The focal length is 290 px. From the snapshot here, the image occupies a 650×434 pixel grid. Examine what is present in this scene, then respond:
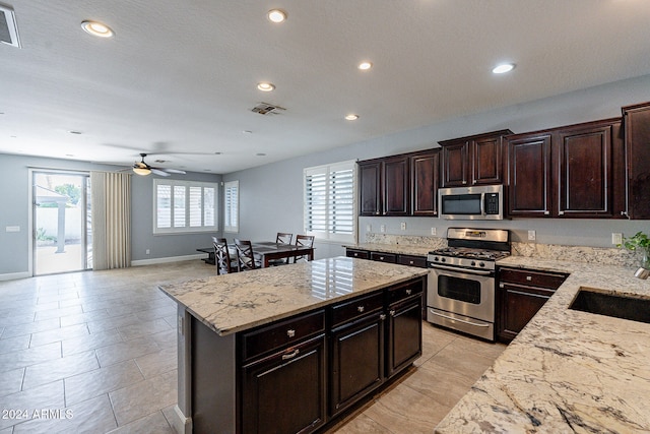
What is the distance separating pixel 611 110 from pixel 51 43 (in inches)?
194

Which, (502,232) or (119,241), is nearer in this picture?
(502,232)

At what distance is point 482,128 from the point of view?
3783 millimetres

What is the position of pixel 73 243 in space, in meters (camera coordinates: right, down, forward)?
(-6.08, 0.64, 7.11)

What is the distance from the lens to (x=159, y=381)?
2590 millimetres

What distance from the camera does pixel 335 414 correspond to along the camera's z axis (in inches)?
75.4

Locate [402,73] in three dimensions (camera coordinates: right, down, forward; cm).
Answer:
(71, -131, 270)

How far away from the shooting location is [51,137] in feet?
15.8

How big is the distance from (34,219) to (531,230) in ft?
30.7

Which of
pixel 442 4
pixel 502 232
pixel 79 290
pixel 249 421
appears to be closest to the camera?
pixel 249 421

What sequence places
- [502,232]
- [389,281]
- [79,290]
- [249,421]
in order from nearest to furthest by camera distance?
[249,421]
[389,281]
[502,232]
[79,290]

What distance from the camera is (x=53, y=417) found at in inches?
84.3

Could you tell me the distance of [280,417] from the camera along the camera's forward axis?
1.61 m

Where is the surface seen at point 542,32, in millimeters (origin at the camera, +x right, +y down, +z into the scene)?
(1548, -1314, 2092)

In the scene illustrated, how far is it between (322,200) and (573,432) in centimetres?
539

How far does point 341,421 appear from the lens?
6.73 ft

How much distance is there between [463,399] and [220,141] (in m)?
5.26

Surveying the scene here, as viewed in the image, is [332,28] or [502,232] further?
[502,232]

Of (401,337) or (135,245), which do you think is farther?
(135,245)

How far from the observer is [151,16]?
190 cm

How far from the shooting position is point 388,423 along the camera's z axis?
2.05 meters

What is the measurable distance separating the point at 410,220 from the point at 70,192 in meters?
7.86

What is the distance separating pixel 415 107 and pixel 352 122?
0.92 metres
